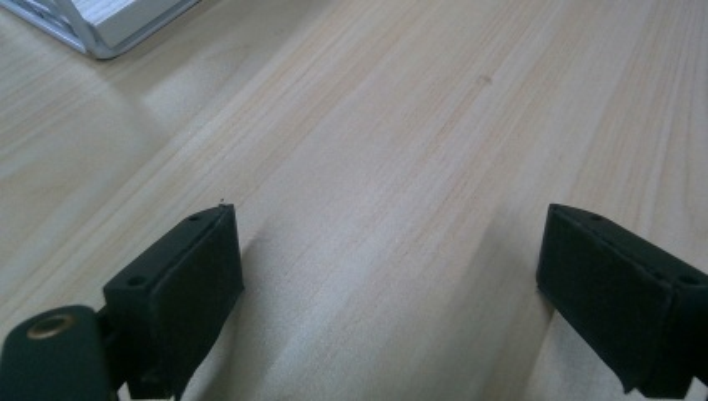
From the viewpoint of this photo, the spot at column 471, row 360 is four inches away.
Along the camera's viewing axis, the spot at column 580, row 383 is four inches out.
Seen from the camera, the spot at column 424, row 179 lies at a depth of five inches.
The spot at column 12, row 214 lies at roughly four inches from the camera.
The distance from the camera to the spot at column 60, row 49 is six inches.
